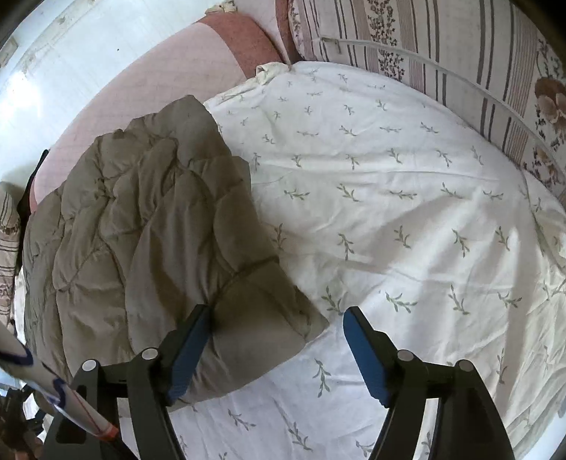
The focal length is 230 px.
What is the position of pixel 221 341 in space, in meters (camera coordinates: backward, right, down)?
(-0.109, -0.033, 0.059)

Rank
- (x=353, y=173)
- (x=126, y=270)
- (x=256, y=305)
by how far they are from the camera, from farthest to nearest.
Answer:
(x=353, y=173) > (x=126, y=270) > (x=256, y=305)

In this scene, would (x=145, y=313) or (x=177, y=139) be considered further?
(x=177, y=139)

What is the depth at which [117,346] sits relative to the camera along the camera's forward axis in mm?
115

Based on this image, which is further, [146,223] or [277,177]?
[277,177]

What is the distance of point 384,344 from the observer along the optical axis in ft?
0.249

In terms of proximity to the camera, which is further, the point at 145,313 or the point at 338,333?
the point at 338,333

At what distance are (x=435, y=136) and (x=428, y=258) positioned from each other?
15.9cm

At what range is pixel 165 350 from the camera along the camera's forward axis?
0.229 ft

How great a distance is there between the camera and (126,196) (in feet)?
0.533

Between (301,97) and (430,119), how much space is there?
0.647ft

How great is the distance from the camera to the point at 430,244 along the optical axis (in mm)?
158

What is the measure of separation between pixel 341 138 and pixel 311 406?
0.881 ft

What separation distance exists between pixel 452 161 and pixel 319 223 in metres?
0.166

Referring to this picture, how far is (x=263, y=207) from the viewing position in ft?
0.734

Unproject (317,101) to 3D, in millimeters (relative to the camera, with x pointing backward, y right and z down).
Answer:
(-302, 53, -194)

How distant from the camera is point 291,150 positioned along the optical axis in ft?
0.844

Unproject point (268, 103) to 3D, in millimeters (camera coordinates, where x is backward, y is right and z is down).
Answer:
(-337, -22, -211)

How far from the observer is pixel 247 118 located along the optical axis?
1.086ft

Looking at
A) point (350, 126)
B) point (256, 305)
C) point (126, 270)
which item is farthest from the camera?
point (350, 126)

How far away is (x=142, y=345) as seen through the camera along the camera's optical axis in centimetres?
11.4

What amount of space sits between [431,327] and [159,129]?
320mm

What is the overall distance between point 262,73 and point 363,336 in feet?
1.596
